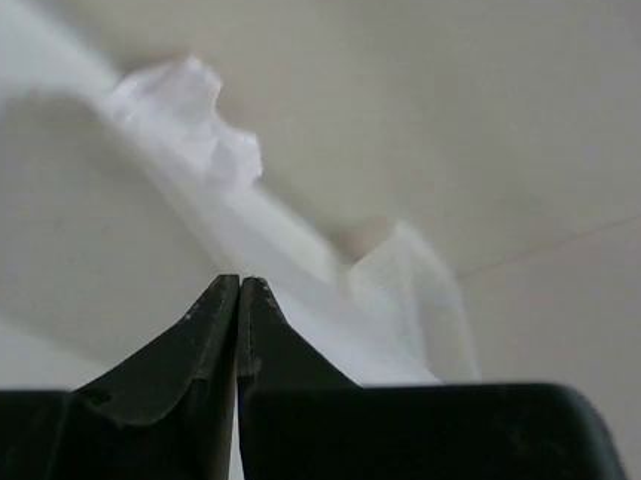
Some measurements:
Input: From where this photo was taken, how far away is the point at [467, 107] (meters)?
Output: Looks like 0.722 m.
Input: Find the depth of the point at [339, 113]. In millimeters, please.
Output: Maybe 716 mm.
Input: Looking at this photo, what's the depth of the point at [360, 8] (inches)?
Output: Roughly 23.3 in.
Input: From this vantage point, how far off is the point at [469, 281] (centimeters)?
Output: The depth is 106.0 cm.
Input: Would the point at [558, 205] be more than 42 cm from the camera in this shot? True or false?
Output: True.
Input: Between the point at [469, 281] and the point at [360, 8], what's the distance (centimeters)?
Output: It comes to 60.3 cm.
